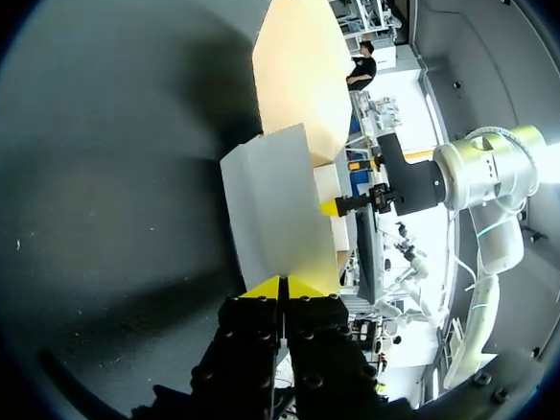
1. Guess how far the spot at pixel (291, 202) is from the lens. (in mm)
116 mm.
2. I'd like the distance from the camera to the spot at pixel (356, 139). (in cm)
398.2 cm.
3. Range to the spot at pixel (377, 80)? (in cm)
354.9 cm.
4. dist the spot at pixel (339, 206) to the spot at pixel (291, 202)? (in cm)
18.2 cm.
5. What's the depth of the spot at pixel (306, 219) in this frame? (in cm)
11.4 cm.
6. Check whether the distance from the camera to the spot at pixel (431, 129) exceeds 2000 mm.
Yes.
